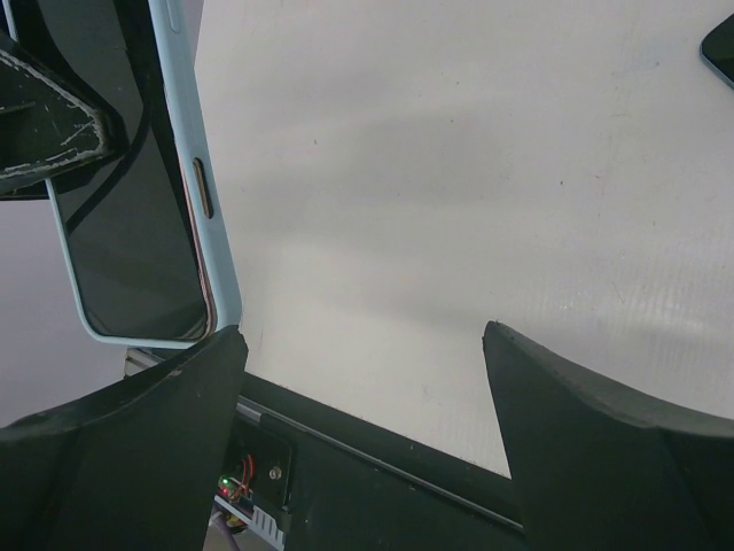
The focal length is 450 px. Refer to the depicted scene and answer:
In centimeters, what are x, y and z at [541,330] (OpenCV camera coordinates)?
(12.5, 3.5, 32.2)

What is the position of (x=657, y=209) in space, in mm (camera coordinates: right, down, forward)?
(184, -46, 283)

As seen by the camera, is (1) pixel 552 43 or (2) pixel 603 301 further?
(1) pixel 552 43

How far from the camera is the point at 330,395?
44.4 cm

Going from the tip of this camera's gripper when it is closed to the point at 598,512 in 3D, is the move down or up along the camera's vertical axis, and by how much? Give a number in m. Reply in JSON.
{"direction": "down", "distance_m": 0.023}

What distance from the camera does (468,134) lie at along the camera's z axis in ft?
1.221

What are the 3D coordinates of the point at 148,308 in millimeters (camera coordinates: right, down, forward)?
(-80, 10, 163)

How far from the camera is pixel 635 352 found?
11.17 inches

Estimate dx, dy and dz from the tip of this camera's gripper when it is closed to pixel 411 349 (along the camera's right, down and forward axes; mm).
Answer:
(39, 41, 240)

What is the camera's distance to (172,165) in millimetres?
147

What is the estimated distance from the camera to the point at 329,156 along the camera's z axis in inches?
18.65

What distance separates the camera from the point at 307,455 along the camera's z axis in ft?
1.486

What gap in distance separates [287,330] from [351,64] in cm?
28.9

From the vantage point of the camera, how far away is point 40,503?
0.057 meters

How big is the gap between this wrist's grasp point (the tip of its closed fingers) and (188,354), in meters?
0.057

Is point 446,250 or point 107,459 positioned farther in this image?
point 446,250

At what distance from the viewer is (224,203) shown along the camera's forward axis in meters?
0.590

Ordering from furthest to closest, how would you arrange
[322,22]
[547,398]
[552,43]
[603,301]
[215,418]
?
[322,22], [552,43], [603,301], [215,418], [547,398]

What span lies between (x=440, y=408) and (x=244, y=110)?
17.62 inches

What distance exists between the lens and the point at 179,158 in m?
0.143

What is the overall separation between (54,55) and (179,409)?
0.143 meters

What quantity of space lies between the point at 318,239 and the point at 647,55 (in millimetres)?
316

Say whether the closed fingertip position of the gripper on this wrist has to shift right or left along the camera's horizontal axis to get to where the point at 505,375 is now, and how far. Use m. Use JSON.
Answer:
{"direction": "right", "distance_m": 0.040}

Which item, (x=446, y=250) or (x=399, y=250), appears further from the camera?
(x=399, y=250)

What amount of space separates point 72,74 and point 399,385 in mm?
318

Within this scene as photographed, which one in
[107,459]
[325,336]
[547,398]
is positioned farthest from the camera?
[325,336]
